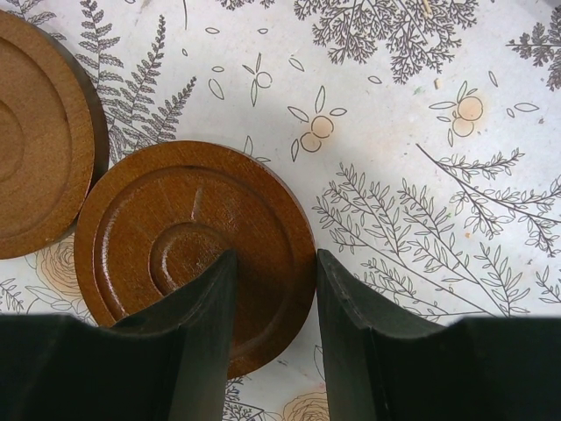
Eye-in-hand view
How far away from the fingertips is the reddish-brown coaster at [53, 129]? No need to be exact. Reply in plain English. Answer: Roughly 11 cm.
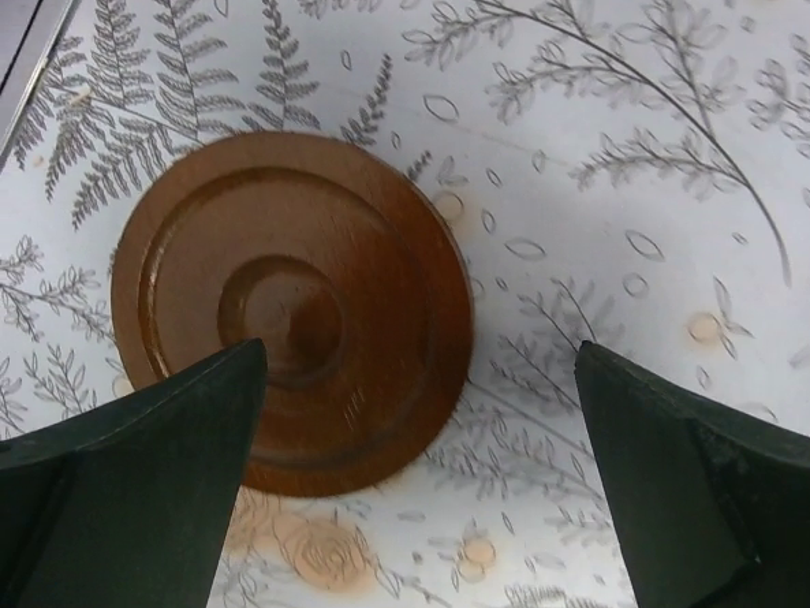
How far away from the fingertips is the reddish-brown coaster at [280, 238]? No need to be exact. Reply in plain English. Answer: Roughly 5 cm.
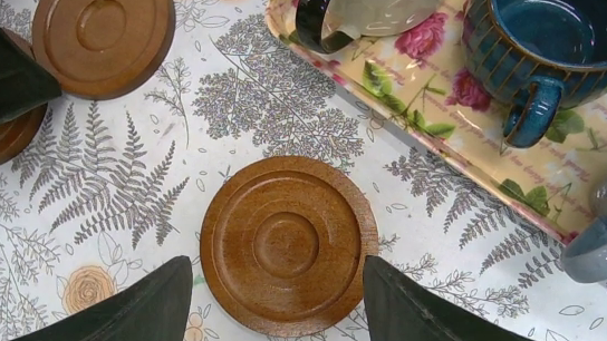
How far away from the fingertips is the coaster at [288, 234]? No need to be exact. Reply in plain English. Answer: Roughly 12 cm.
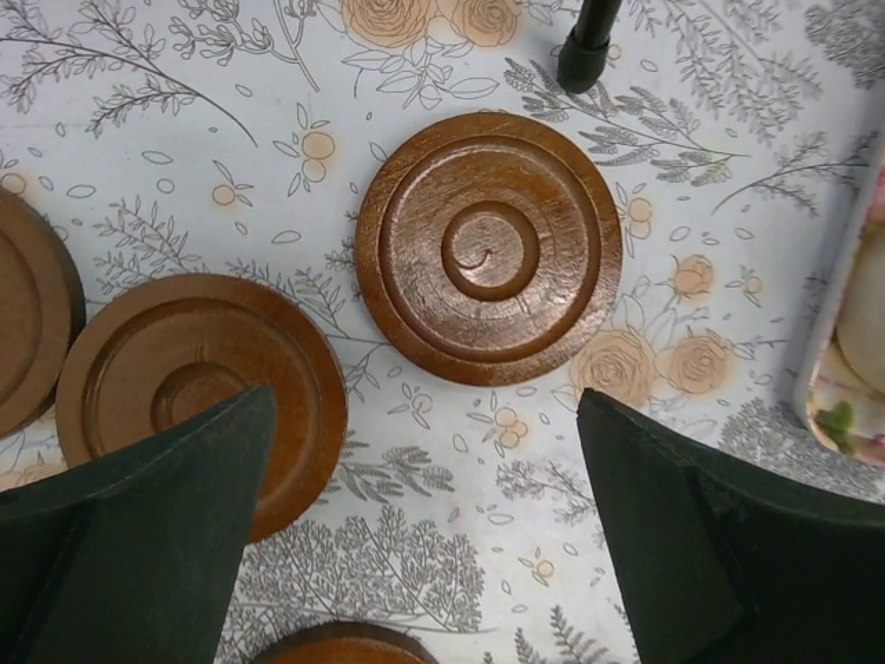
How far away from the fingertips is the floral tray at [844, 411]? No need to be exact. Reply in plain English. Answer: Roughly 22 cm.
